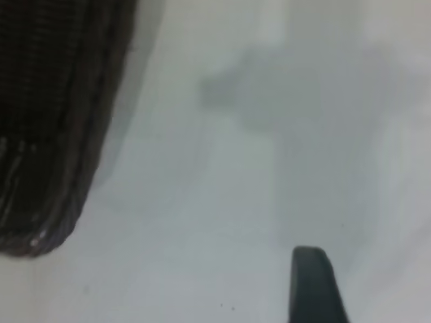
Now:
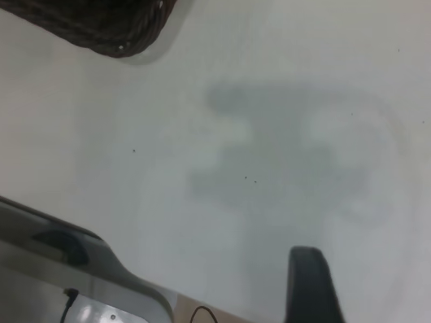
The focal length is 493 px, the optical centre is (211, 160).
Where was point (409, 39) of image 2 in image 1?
[409, 130]
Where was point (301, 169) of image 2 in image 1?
[286, 287]
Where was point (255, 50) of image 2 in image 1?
[217, 162]
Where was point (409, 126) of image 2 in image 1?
[413, 230]
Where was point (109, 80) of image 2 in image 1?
hidden
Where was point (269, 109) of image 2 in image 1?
[241, 226]
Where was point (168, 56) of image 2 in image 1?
[112, 179]
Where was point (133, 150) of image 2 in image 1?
[88, 285]
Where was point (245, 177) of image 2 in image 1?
[222, 301]
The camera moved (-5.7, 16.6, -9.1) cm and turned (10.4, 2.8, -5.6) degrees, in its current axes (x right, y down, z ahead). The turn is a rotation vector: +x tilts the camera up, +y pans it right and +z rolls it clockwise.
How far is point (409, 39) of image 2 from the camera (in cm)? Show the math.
Same point in image 1: (409, 130)
Lens distortion: small
Corrected for the turn = (409, 130) rotated by (-10.4, -2.8, 5.6) degrees = (381, 238)
Shift in y = 238 - 39 = 199 px
Pixels from centre = 238 - 160 = 78 px
Depth = (focal length × move down - pixels from centre × move ahead) / shift = (493 × 16.6 - 78 × (-9.1)) / 199 = (8183.8 - (-709.8)) / 199 = 8893.6 / 199 = 44.7 cm
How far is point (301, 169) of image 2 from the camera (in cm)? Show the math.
Same point in image 1: (286, 287)
Lens distortion: small
Corrected for the turn = (286, 287) rotated by (-10.4, -2.8, 5.6) degrees = (248, 393)
Shift in y = 393 - 169 = 224 px
Pixels from centre = 393 - 160 = 233 px
Depth = (focal length × move down - pixels from centre × move ahead) / shift = (493 × 16.6 - 233 × (-9.1)) / 224 = (8183.8 - (-2120.3)) / 224 = 10304.1 / 224 = 46.0 cm
